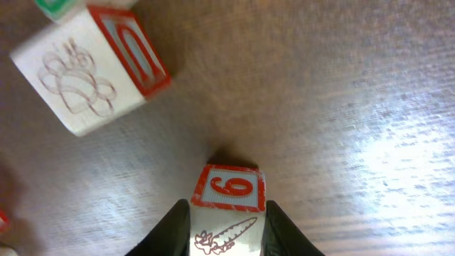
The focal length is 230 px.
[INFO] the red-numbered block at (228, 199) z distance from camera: 3.5 inches
